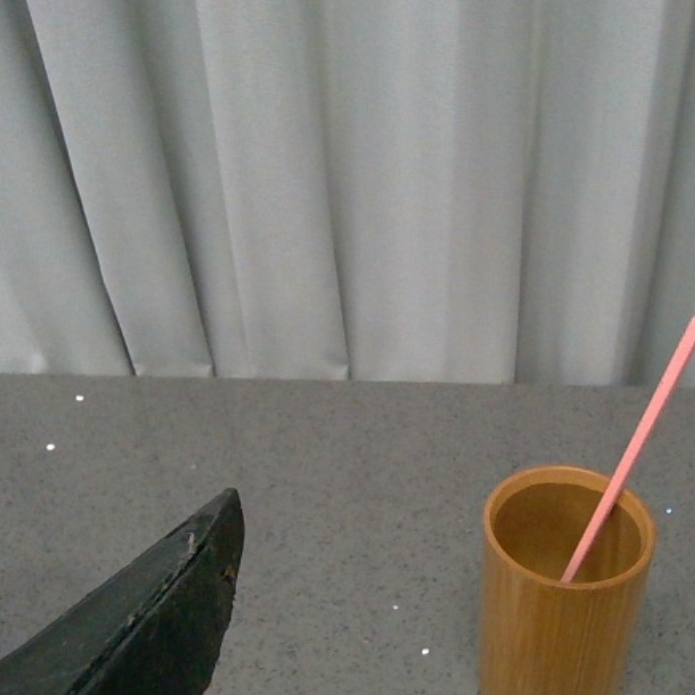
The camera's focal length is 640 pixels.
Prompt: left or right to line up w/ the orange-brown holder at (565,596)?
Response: right

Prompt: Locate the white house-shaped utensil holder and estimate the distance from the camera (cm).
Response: not found

